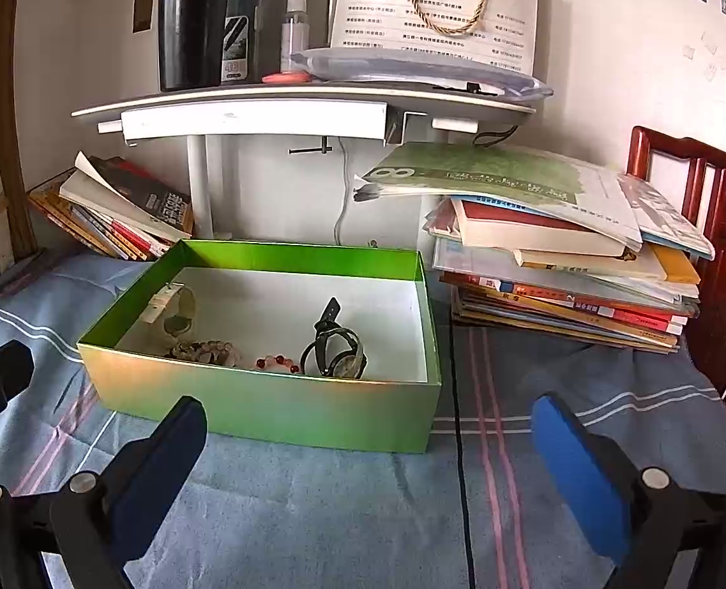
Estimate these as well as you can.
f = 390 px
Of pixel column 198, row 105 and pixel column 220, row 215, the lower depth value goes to pixel column 198, row 105.
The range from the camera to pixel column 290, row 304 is 44.0 centimeters.
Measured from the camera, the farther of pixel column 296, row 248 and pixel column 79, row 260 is pixel column 79, row 260.
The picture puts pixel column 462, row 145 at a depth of 44.2 centimeters.
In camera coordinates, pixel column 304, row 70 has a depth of 32.0 centimeters.
